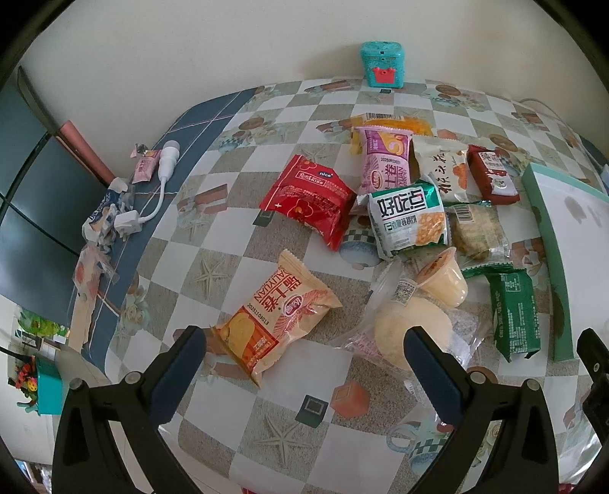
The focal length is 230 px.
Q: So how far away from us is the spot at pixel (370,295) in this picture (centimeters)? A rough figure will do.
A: roughly 19 centimeters
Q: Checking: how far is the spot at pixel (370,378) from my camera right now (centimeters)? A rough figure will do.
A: roughly 16 centimeters
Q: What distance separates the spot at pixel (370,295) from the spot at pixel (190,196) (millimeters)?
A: roughly 290 millimeters
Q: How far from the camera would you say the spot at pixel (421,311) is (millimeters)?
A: roughly 143 millimeters
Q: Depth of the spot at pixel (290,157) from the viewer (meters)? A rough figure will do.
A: roughly 0.29 meters
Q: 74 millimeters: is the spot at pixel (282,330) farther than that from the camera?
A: yes
